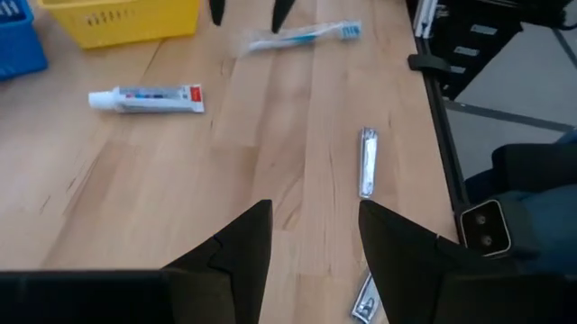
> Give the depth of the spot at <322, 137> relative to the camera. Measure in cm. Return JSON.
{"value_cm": 30.6}
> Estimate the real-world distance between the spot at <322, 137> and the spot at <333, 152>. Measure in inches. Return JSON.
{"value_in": 0.8}
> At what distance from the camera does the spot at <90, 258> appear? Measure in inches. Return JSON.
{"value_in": 8.4}
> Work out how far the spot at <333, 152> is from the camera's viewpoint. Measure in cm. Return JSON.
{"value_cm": 29.8}
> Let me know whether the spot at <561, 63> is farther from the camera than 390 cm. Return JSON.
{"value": false}
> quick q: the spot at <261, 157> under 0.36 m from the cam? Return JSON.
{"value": true}
